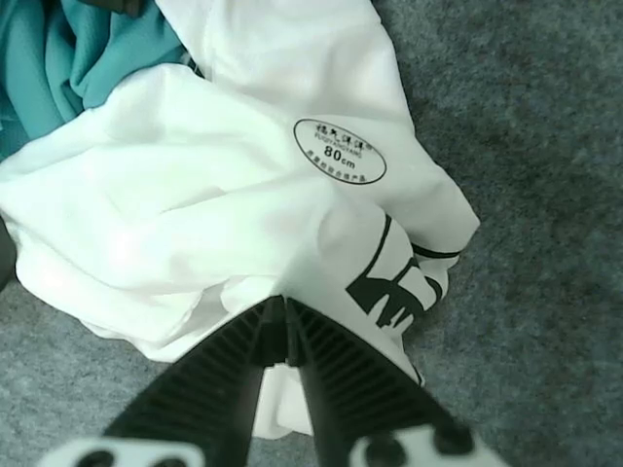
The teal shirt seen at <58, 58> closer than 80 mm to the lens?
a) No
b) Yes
a
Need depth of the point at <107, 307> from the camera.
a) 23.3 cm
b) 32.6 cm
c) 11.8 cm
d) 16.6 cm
d
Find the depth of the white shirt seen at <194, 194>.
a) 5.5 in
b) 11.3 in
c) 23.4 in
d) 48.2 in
a
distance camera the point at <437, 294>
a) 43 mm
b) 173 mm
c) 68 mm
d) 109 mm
b
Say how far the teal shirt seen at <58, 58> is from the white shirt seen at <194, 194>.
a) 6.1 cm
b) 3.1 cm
a
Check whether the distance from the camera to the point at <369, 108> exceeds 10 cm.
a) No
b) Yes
b
